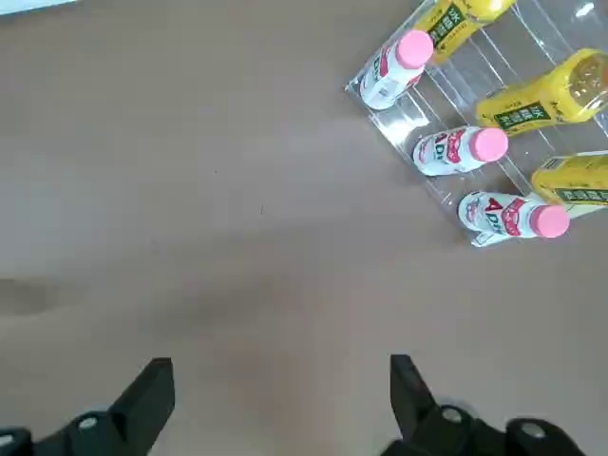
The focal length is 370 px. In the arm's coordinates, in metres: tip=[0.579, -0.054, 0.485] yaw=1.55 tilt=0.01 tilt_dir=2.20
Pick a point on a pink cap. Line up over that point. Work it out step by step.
Pink cap: at (414, 49)
Spot straight below the gripper: (298, 231)
Error right in the image ≈ 0.134 m
Error up in the image ≈ 0.224 m
Image right, in the arm's axes = (cos(yaw), sin(yaw)) = (cos(1.55), sin(1.55)) = (0.021, 1.000)
Image up, in the arm's axes = (-sin(yaw), cos(yaw)) = (-1.000, 0.021)
Move = error right * image right + error up * image up = 0.134 * (0.021, 1.000) + 0.224 * (-1.000, 0.021) = (-0.221, 0.139) m
New position = tip + move = (0.579, -0.054) + (-0.221, 0.139) = (0.358, 0.085) m
Distance to move = sqrt((-0.221)^2 + 0.139^2) = 0.261 m
Lined up to begin with (within 0.02 m)? 0.261 >= 0.02, so no
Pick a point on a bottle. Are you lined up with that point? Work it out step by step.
Bottle: at (397, 66)
Spot straight below the gripper: (298, 231)
Error right in the image ≈ 0.121 m
Error up in the image ≈ 0.213 m
Image right, in the arm's axes = (cos(yaw), sin(yaw)) = (cos(1.55), sin(1.55)) = (0.021, 1.000)
Image up, in the arm's axes = (-sin(yaw), cos(yaw)) = (-1.000, 0.021)
Move = error right * image right + error up * image up = 0.121 * (0.021, 1.000) + 0.213 * (-1.000, 0.021) = (-0.210, 0.125) m
New position = tip + move = (0.579, -0.054) + (-0.210, 0.125) = (0.369, 0.071) m
Distance to move = sqrt((-0.210)^2 + 0.125^2) = 0.244 m
Lined up (within 0.02 m)? 0.244 >= 0.02, so no
